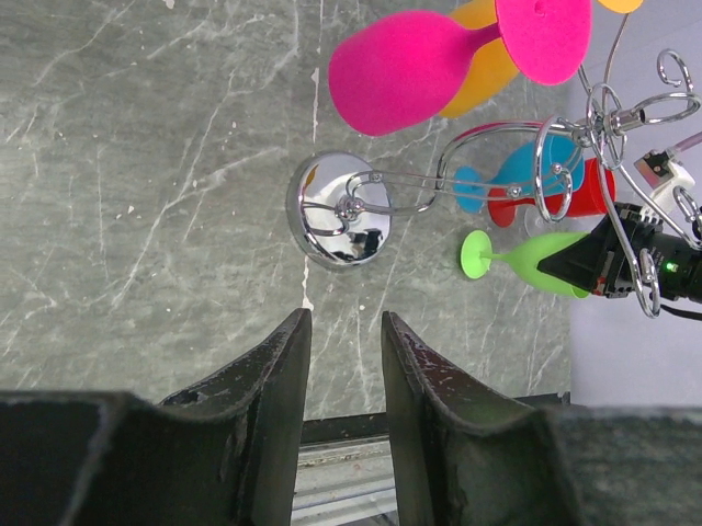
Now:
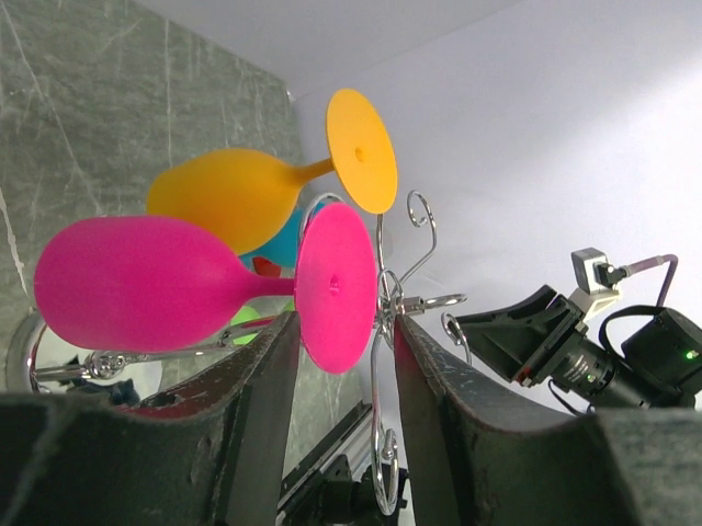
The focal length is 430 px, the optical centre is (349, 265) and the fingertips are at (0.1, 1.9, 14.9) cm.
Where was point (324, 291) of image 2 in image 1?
[530, 17]
